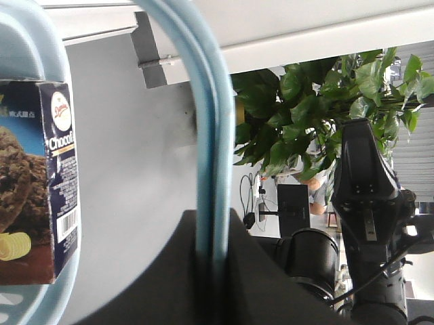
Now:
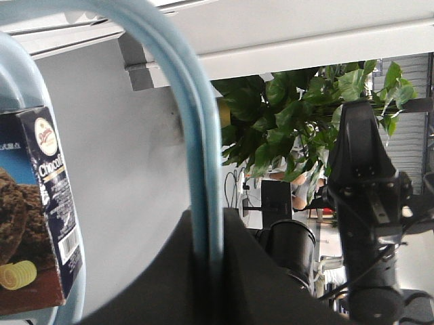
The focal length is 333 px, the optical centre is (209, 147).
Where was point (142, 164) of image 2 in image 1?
[155, 162]
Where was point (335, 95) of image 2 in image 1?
[352, 91]
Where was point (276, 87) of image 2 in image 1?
[290, 81]
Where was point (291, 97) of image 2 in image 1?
[307, 93]
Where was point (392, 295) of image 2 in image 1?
moved
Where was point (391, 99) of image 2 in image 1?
[411, 93]
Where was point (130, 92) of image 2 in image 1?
[143, 90]
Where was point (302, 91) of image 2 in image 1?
[318, 87]
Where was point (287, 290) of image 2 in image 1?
on the gripper
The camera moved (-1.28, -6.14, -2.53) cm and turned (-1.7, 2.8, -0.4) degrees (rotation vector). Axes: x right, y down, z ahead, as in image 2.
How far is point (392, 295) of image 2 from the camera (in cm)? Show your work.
Same point in image 1: it moved, so can't triangulate
Depth by eye ≈ 37.8 cm
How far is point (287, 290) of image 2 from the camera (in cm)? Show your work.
Same point in image 1: it moves with the camera, so can't triangulate
Depth by eye ≈ 7.3 cm
